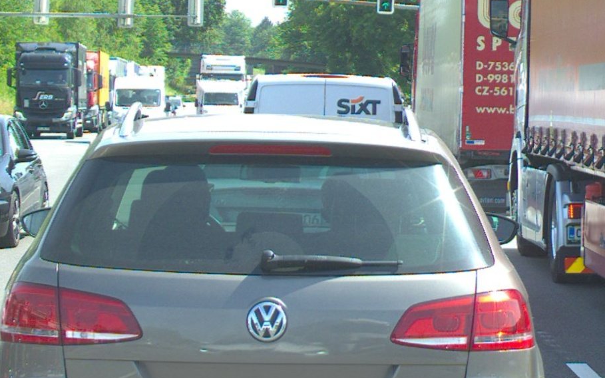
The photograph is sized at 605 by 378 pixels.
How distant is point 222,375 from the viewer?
644 cm

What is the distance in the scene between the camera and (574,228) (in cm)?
2027

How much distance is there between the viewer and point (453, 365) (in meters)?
6.51

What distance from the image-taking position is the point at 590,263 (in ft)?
63.2
